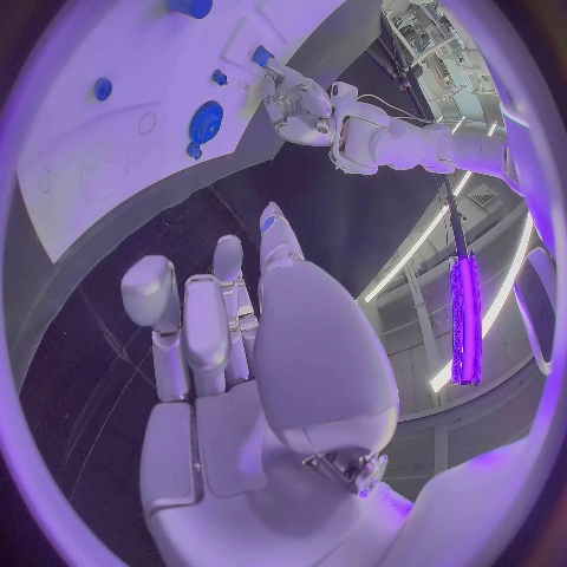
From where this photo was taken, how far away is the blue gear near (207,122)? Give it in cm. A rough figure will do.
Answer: It's 17 centimetres away.
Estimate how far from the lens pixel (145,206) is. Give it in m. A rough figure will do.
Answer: Estimated at 0.20 metres.
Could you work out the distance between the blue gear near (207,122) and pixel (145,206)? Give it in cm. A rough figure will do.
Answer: roughly 15 centimetres
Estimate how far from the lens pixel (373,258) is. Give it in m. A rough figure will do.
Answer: Around 1.05 metres.
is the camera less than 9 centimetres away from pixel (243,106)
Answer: no
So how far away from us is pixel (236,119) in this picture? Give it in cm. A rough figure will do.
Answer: Roughly 25 centimetres.
